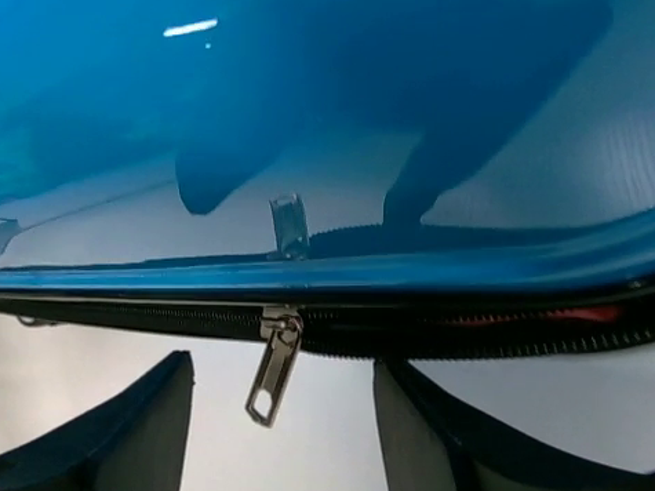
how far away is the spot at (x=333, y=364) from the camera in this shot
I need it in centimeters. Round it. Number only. 28
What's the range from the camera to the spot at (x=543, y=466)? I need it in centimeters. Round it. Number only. 7
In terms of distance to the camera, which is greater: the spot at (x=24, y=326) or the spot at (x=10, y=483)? spot at (x=24, y=326)
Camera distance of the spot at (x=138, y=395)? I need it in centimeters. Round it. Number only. 10
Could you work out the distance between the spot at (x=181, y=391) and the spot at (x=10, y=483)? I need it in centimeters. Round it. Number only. 7
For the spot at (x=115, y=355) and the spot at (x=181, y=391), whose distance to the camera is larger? spot at (x=115, y=355)
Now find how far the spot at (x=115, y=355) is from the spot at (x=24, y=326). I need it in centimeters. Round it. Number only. 15
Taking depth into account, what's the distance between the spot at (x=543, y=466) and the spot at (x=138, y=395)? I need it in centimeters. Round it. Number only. 7
